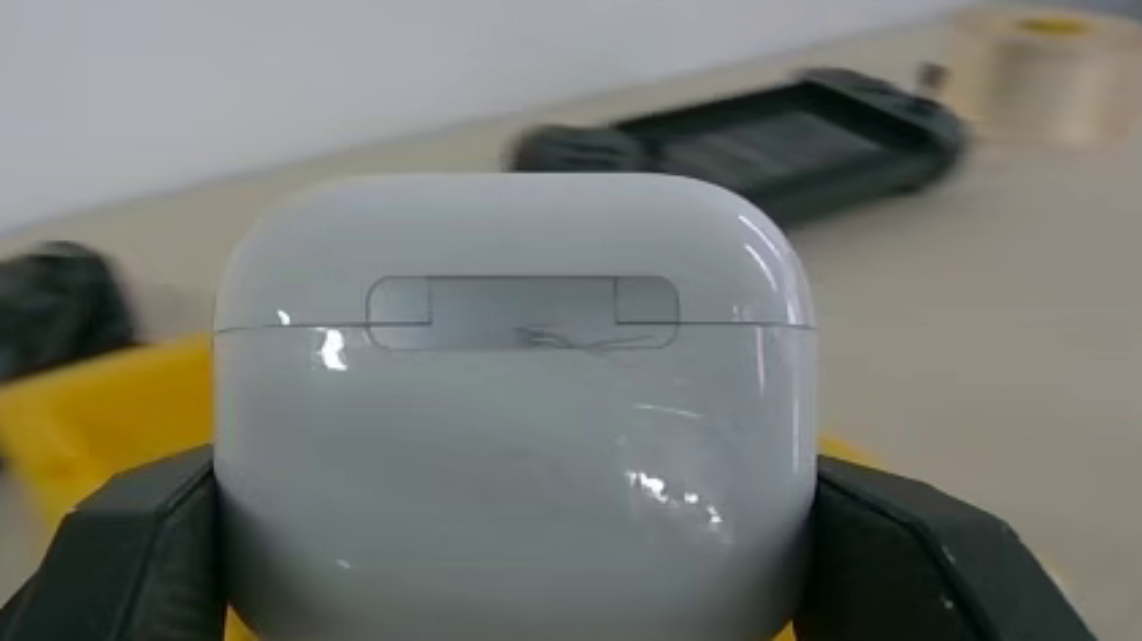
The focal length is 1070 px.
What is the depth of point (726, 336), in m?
0.088
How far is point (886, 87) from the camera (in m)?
0.576
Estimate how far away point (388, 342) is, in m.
0.088
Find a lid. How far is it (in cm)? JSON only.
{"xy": [656, 250], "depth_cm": 8.9}
